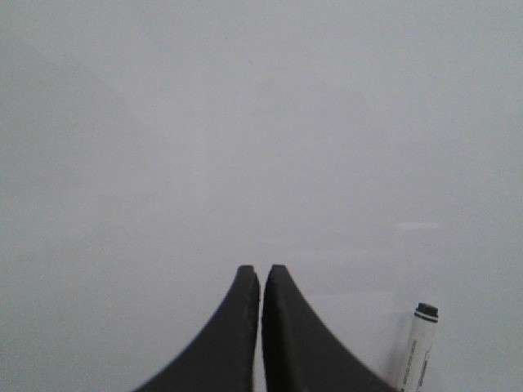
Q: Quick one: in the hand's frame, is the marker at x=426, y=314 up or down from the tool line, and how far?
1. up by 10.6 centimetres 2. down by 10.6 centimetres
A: 2. down by 10.6 centimetres
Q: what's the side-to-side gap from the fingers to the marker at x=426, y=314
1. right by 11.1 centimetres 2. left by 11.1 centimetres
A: 1. right by 11.1 centimetres
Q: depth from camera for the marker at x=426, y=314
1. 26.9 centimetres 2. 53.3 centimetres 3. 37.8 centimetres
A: 1. 26.9 centimetres
